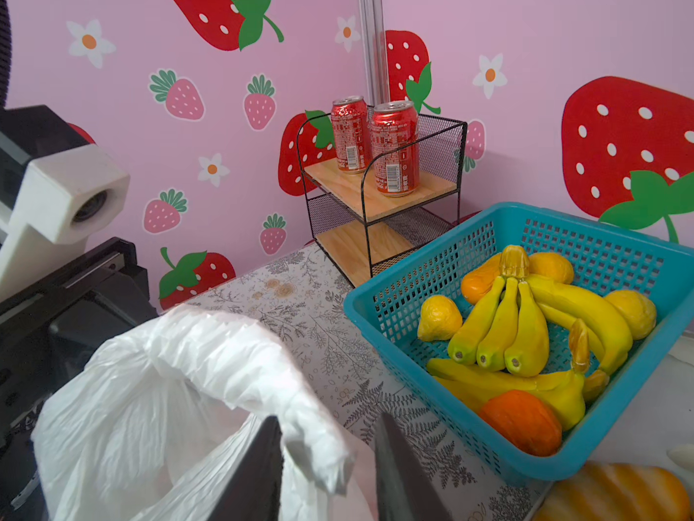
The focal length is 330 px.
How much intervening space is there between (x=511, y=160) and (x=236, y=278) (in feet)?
1.99

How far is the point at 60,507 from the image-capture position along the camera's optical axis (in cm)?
12.7

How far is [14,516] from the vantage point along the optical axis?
0.36m

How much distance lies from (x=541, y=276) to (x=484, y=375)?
0.543ft

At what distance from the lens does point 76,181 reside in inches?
4.74

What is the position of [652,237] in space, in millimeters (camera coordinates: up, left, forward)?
(28, -377, 431)

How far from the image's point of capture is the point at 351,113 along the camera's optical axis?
54.3 centimetres

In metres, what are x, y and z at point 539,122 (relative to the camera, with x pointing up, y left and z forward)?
(0.194, -0.287, 0.505)

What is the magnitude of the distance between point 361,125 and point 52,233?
497mm

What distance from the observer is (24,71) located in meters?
0.46

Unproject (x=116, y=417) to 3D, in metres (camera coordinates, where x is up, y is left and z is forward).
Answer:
(-0.061, 0.097, 0.136)

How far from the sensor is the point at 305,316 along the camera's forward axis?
568mm

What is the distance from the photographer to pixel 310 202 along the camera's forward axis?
754 millimetres

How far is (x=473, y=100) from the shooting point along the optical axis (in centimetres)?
58.4

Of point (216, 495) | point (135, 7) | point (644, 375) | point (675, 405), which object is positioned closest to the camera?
point (216, 495)

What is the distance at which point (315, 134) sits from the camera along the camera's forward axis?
28.89 inches

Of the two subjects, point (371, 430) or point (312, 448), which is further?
point (371, 430)

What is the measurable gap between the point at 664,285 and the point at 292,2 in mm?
717

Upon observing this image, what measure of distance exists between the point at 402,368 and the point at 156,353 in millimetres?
244

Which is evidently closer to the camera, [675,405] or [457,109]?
[675,405]

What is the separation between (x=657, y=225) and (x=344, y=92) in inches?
23.08

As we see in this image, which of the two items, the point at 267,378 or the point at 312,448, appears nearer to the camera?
the point at 312,448

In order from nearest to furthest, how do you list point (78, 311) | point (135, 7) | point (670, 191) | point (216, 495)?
point (216, 495), point (78, 311), point (670, 191), point (135, 7)
